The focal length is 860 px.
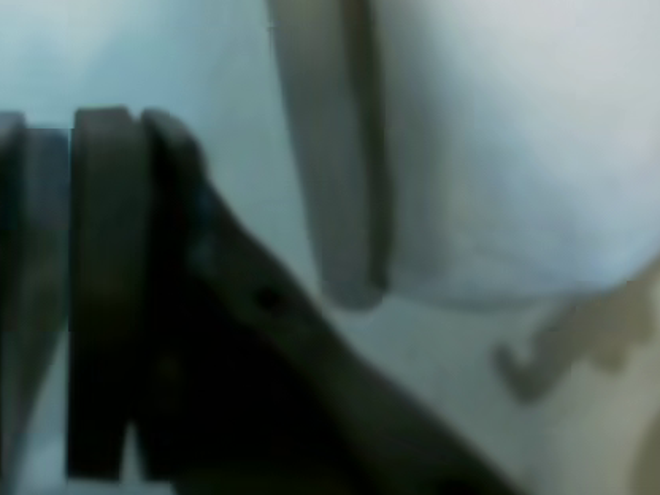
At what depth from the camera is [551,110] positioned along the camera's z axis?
148 mm

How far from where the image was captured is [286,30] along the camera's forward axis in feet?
0.469

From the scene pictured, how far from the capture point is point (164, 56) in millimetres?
132

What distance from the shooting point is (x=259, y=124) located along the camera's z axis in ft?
0.472

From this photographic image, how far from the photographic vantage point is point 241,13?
0.138 m

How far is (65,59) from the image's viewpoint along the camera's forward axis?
0.122 meters

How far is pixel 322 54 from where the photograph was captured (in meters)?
0.148

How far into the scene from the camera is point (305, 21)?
5.69 inches
